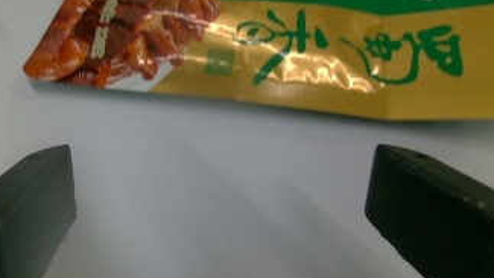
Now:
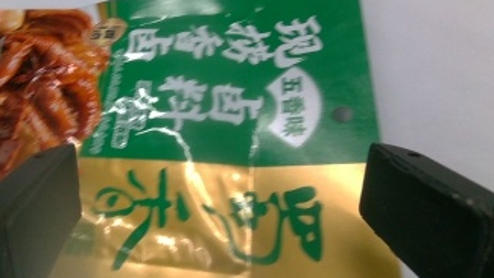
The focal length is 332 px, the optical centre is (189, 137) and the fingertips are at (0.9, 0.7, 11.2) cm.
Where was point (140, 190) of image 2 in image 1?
[279, 24]
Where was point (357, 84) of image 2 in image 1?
out of view
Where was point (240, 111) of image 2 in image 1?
out of view
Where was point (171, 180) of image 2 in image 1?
[308, 18]
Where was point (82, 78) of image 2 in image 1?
out of view
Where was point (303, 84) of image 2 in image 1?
out of view
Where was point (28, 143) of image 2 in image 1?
out of view
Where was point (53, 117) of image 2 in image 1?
out of view
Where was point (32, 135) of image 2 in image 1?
out of view
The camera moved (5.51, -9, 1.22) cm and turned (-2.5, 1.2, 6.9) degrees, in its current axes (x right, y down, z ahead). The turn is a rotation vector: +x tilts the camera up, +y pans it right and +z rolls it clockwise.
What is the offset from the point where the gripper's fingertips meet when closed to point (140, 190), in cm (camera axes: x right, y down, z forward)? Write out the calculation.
In image 1: (279, 24)
Lens distortion: small
With the camera's turn undone = (279, 24) rotated by (2.5, -1.2, -6.9) degrees = (258, -2)
Parallax in y = -2 - 190 = -192 px
Pixels from centre = -2 - 137 = -139 px
Depth = (focal length · move down - pixels from centre · move ahead) / parallax = (332 · (-9) - (-139) · 1.22) / (-192) = (-2988 - (-169.58)) / (-192) = -2818.42 / (-192) = 14.7 cm
Right of the camera = (x - centre x) · depth / focal length = (140 - 189) · 14.7 / 332 = -2.2 cm
Down from the camera = (y - centre y) · depth / focal length = (190 - 137) · 14.7 / 332 = 2.3 cm
Offset = (right, down, depth) - fingertips = (-2.2, 2.3, 14.7) - (0.9, 0.7, 11.2) = (-3.1, 1.6, 3.5) cm
Would the fingertips close on that exact spot? no
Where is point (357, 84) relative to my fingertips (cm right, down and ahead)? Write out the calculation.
In image 1: out of view, so can't triangulate
Depth by eye ≈ 14.4 cm
Right of the camera = (x - centre x) · depth / focal length = (357 - 189) · 14.4 / 332 = 7.3 cm
Down from the camera = (y - centre y) · depth / focal length = (84 - 137) · 14.4 / 332 = -2.3 cm
Offset = (right, down, depth) - fingertips = (7.3, -2.3, 14.4) - (0.9, 0.7, 11.2) = (6.4, -3.0, 3.2) cm
Would the fingertips close on that exact spot? no
